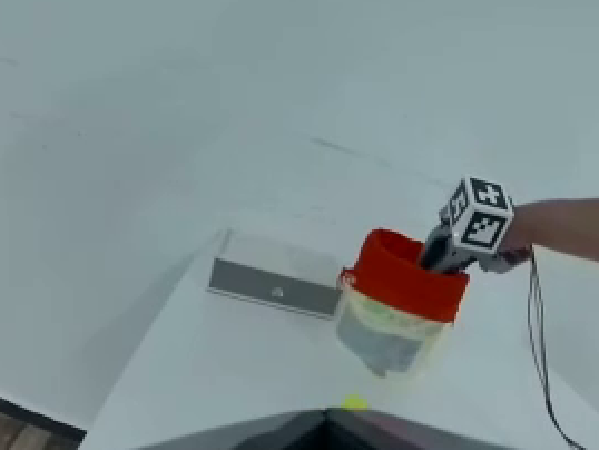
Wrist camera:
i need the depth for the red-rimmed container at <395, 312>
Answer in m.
It's 0.466m away.
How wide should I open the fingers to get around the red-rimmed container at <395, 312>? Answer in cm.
Probably around 17.6cm.
